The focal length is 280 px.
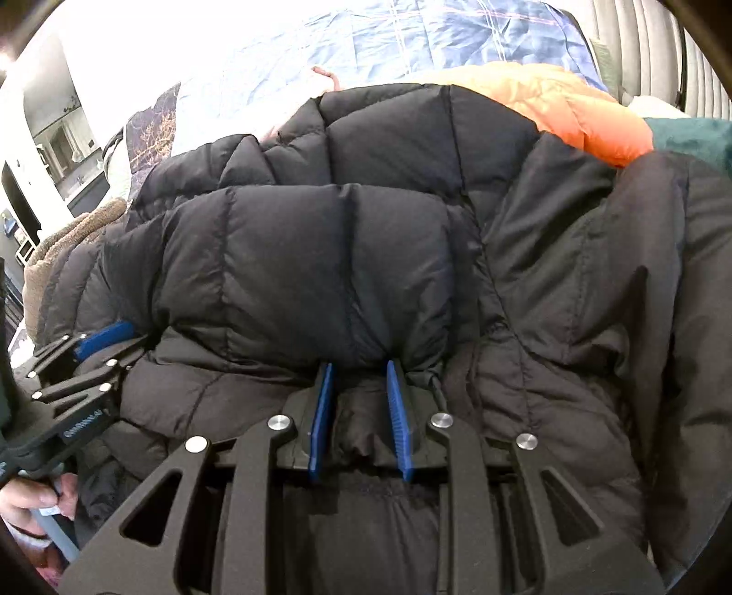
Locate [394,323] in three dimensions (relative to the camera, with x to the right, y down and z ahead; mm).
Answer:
(12, 10, 110)

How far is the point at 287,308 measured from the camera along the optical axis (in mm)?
111

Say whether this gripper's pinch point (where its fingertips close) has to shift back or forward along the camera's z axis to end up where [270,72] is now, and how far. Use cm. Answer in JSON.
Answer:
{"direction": "forward", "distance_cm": 53.4}

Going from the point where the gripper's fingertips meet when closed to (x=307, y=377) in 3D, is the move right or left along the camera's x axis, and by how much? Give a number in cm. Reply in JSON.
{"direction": "left", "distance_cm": 2.5}

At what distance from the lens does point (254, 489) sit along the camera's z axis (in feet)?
0.155

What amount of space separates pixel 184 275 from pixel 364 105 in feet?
0.437

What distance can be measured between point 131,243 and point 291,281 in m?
0.119

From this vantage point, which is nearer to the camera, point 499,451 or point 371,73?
point 499,451

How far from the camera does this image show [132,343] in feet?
0.426

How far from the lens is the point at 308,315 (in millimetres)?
111

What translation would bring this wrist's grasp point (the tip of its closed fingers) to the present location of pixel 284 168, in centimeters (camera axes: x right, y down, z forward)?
(-4.7, -11.2, 1.6)

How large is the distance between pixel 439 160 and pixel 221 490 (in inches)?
6.27

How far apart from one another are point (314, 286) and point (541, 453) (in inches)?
3.86

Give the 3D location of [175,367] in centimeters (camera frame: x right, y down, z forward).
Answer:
(-9.1, 3.4, 11.1)

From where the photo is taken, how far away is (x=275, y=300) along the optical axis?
0.363ft

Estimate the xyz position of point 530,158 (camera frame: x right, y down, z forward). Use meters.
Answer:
(0.080, -0.067, 0.105)

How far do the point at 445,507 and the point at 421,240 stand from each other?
93 millimetres

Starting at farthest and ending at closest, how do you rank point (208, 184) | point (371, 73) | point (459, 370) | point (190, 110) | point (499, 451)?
point (190, 110)
point (371, 73)
point (208, 184)
point (459, 370)
point (499, 451)

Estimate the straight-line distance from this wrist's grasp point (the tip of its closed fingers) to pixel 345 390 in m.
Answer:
0.020

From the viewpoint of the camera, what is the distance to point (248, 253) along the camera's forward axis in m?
0.112

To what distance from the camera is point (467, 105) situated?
116 mm

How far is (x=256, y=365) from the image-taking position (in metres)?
0.115

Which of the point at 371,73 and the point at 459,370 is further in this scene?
the point at 371,73

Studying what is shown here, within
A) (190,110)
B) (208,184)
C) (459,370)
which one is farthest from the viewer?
(190,110)

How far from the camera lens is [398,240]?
109 mm

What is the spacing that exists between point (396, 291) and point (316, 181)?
0.079m

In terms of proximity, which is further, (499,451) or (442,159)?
(442,159)
